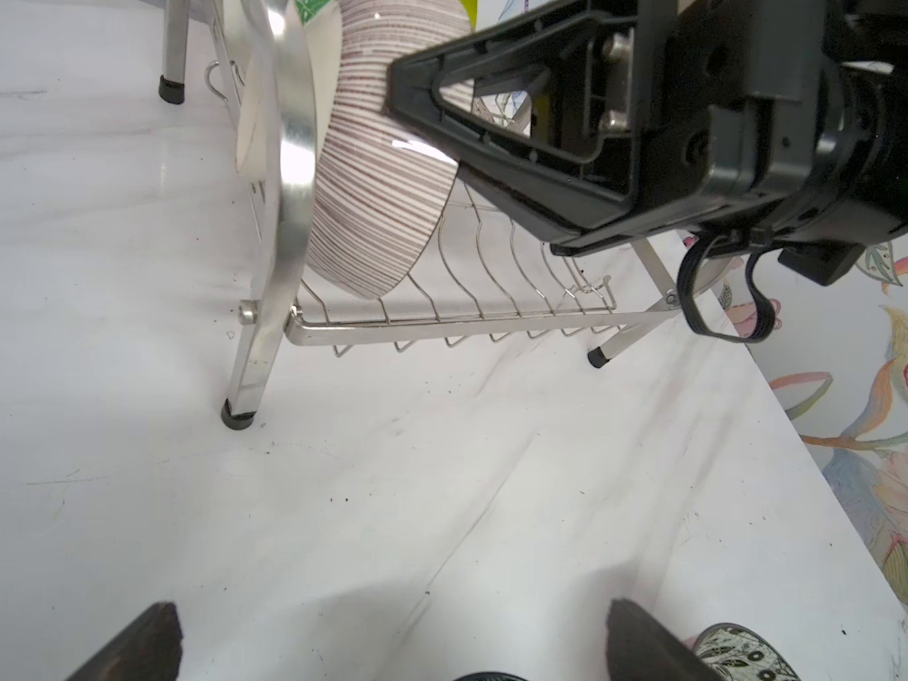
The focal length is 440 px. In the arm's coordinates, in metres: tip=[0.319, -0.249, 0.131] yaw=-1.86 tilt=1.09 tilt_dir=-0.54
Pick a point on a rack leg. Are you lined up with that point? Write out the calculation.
Rack leg: at (174, 41)
Where the gripper would land if it went straight down: (265, 660)
Gap right in the image ≈ -0.111 m
Gap up in the image ≈ 0.308 m
Image right, in the arm's axes = (cos(yaw), sin(yaw)) = (cos(-1.86), sin(-1.86)) = (-0.285, -0.958)
Image up, in the arm's axes = (-sin(yaw), cos(yaw)) = (0.958, -0.285)
Move = gap right * image right + gap up * image up = -0.111 * (-0.285, -0.958) + 0.308 * (0.958, -0.285) = (0.327, 0.019) m
Target = tip + move = (0.319, -0.249) + (0.327, 0.019) = (0.646, -0.230) m
Distance to move = sqrt(0.327^2 + 0.019^2) = 0.328 m
Lined up (within 0.02 m)? 0.328 >= 0.02, so no
